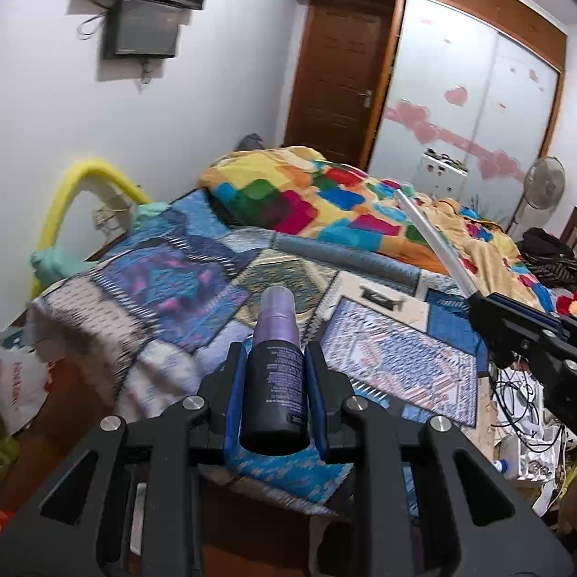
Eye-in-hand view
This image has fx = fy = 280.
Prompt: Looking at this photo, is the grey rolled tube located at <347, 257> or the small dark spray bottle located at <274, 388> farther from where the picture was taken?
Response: the grey rolled tube

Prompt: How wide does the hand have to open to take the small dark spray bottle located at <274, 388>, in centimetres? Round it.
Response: 2cm

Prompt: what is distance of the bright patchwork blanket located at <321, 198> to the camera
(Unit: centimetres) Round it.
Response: 83cm

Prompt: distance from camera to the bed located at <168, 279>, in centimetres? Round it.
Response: 46cm

